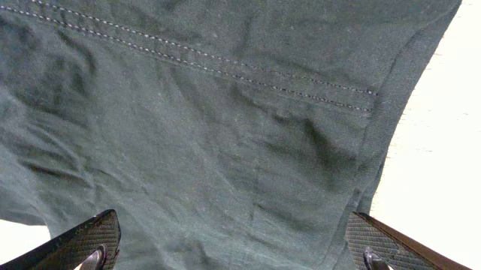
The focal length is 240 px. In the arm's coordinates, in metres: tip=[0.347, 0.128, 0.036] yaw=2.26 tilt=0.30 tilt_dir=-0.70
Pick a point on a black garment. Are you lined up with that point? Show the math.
Black garment: pixel (201, 112)
Spot straight below the gripper: (263, 159)
Offset right in the image ~ -0.036 m
Offset up in the image ~ 0.023 m
Image right, in the arm's axes = (cos(yaw), sin(yaw)) = (cos(2.26), sin(2.26)) = (-0.636, 0.772)
Image up, in the arm's axes = (-sin(yaw), cos(yaw)) = (-0.772, -0.636)
Move = offset right * image right + offset up * image up = -0.036 * (-0.636, 0.772) + 0.023 * (-0.772, -0.636) = (0.005, -0.042) m
Goal = tip + move = (0.347, 0.128) + (0.005, -0.042) = (0.352, 0.086) m
Length of the move = sqrt(0.005**2 + (-0.042)**2) = 0.042 m
Lined up (within 0.02 m)? 0.042 >= 0.02, so no
